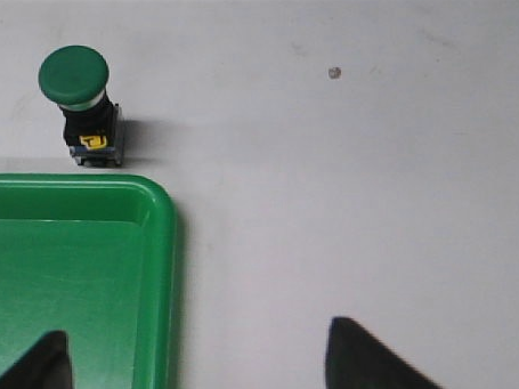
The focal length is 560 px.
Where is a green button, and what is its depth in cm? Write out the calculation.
Pixel: (73, 73)
Endpoints: (39, 75), (107, 75)
Span in the image = 107 - 39 = 68 px
Physical span ~ 3.7 cm
Depth = focal length * physical span / span in the image = 560 * 3.7 / 68 = 30.5 cm
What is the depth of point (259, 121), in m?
0.379
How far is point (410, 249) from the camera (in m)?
0.335
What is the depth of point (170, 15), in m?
0.422
